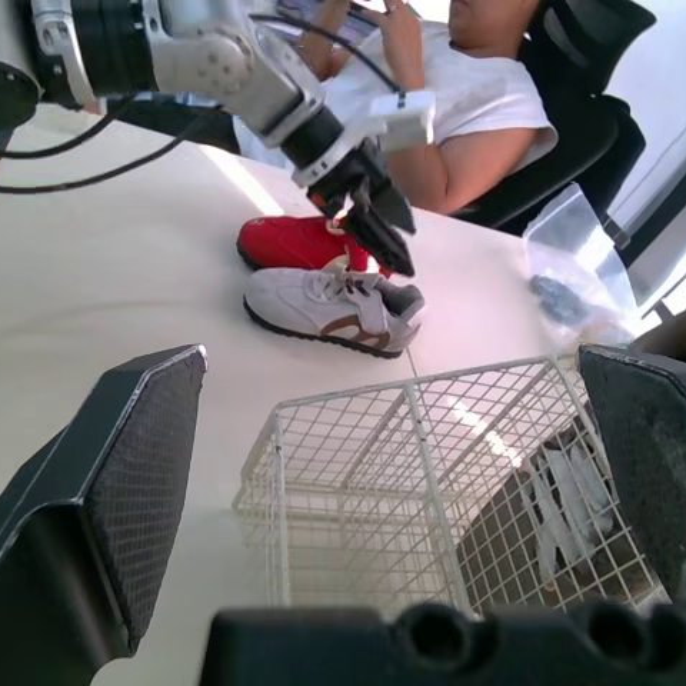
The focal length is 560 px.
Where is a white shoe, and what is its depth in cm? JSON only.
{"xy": [363, 313], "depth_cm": 48.3}
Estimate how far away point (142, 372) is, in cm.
7.9
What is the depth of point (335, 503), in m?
0.393
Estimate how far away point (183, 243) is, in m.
0.515
